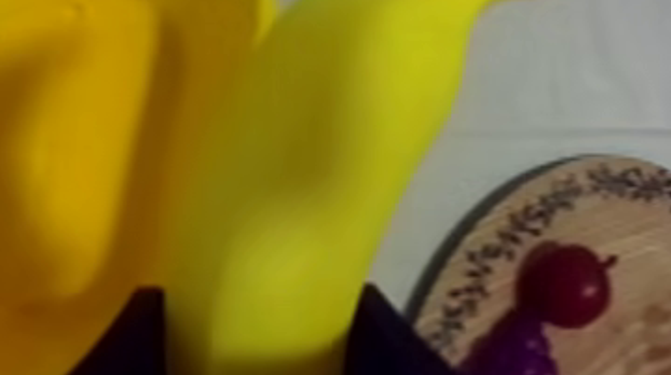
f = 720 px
1. distance from camera to point (54, 260)? Give it in cm. Number only.
35.5
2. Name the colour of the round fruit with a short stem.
Dark red
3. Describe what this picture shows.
A blurry yellow banana-like object is held between dark gripper fingers, with an orange-yellow object on the left and a round wooden board carrying a red fruit and a bumpy purple item on the right.
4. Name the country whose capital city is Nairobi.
Nairobi is the capital of Kenya.
5. How far into the scene is the banana at (343, 172), counting from the camera? Give it in cm. Number only.
10.9
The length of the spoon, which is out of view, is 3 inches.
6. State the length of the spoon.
3 inches
